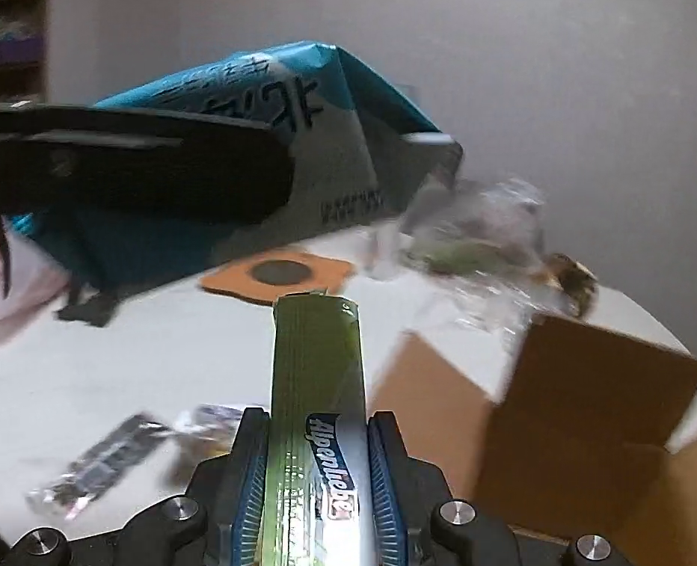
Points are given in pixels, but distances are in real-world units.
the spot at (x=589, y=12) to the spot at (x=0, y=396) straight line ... 140 cm
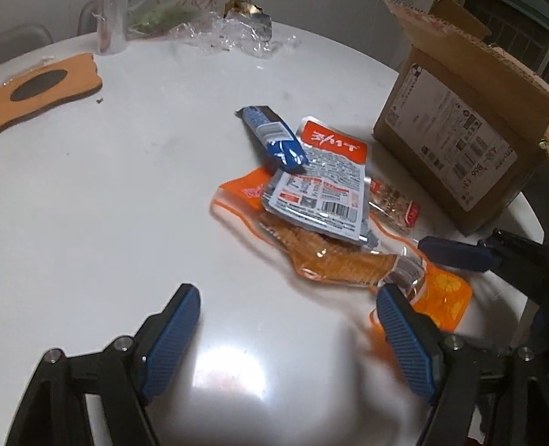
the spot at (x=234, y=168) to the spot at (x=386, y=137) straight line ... 17 cm
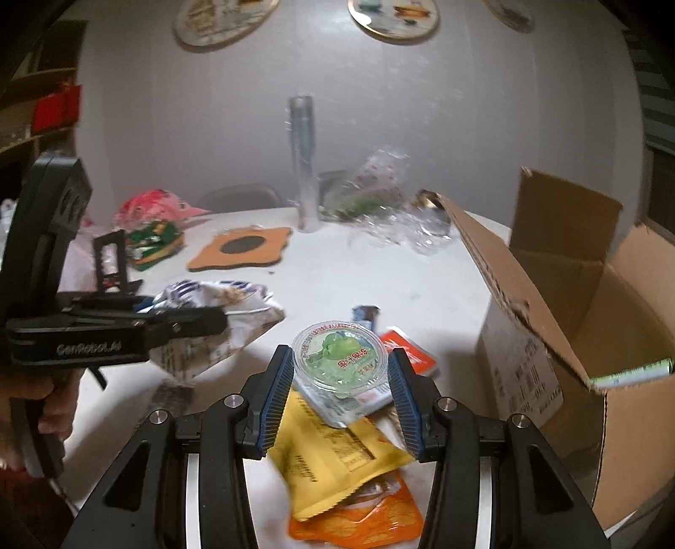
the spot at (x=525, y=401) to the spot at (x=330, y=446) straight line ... 12 cm
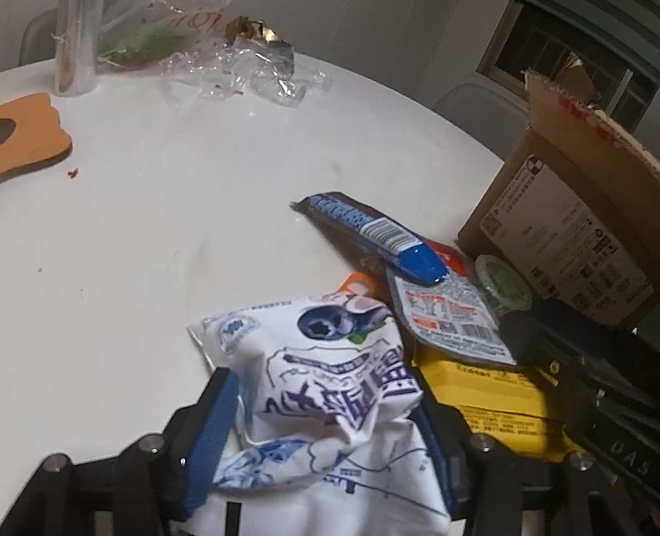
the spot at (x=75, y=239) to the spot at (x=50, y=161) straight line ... 10 cm
